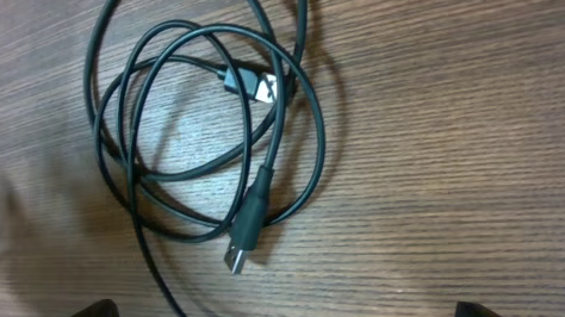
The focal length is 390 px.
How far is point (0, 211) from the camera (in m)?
0.258
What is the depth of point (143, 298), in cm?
21.1
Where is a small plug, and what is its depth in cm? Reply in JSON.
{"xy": [252, 215], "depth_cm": 16.4}
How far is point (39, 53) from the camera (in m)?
0.236
